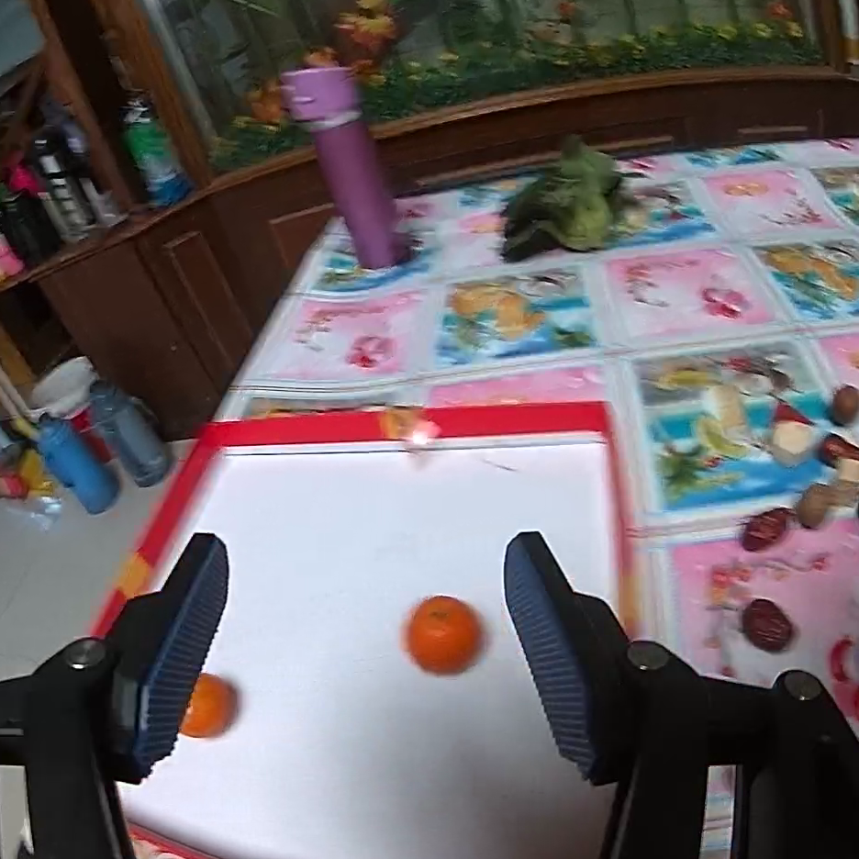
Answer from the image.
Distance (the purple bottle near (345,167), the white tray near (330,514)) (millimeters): 346
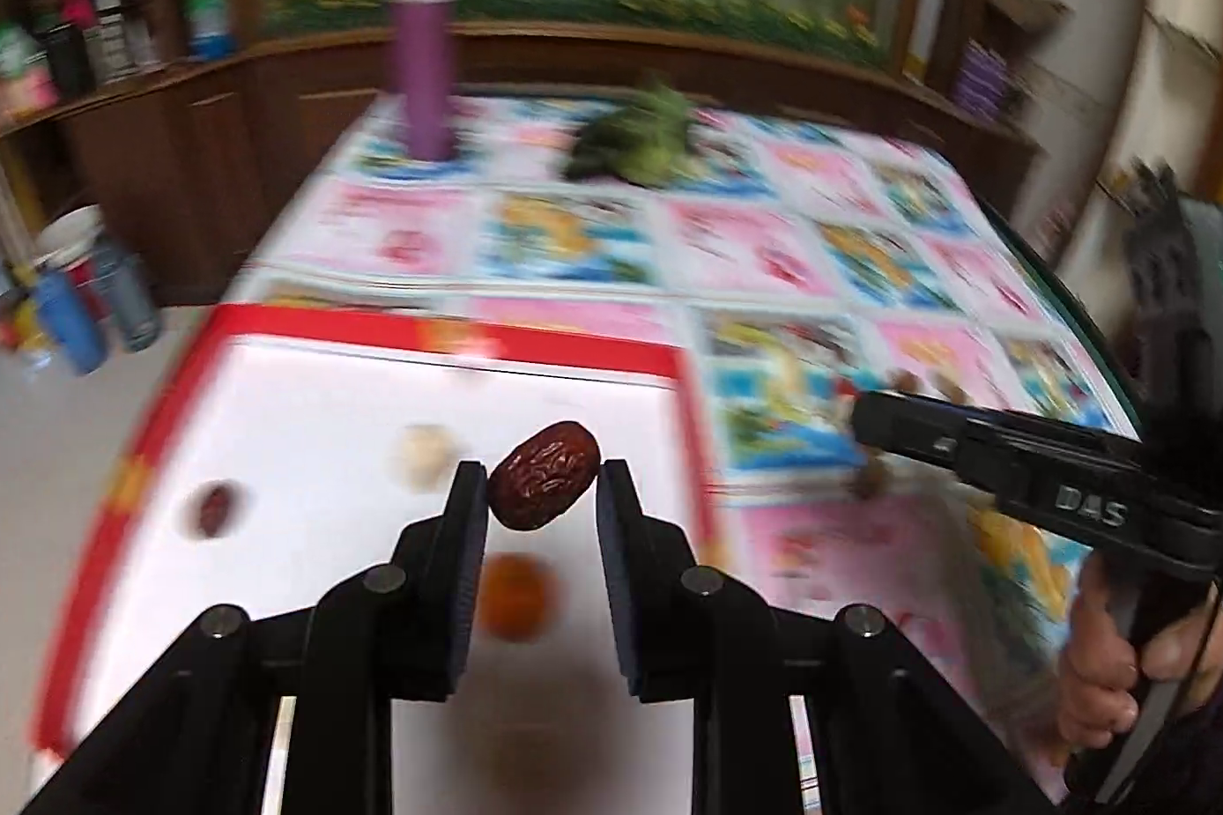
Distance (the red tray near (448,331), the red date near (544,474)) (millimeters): 170
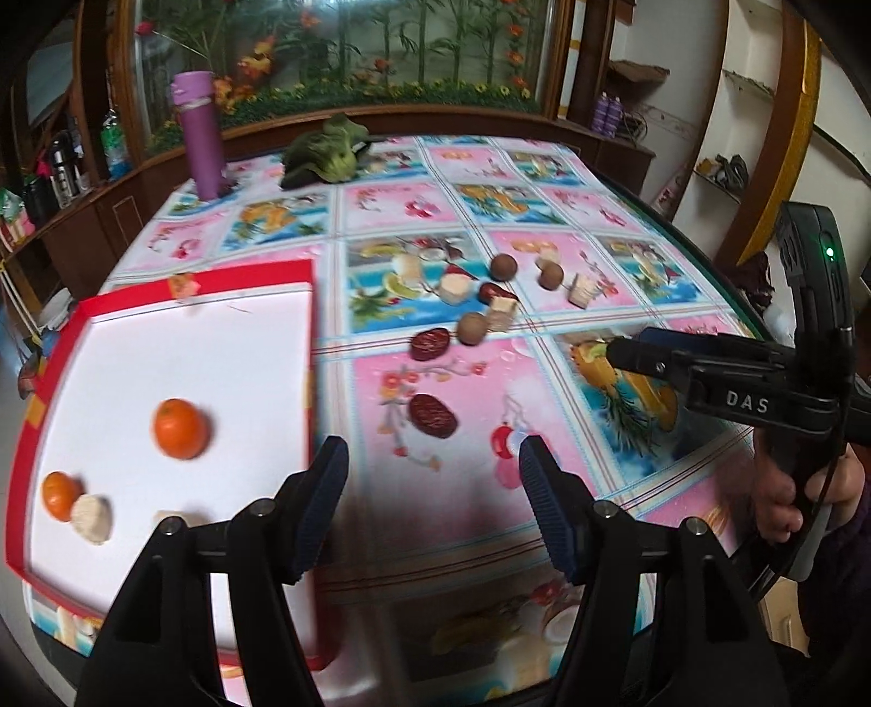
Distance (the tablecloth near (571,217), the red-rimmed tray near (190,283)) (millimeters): 427
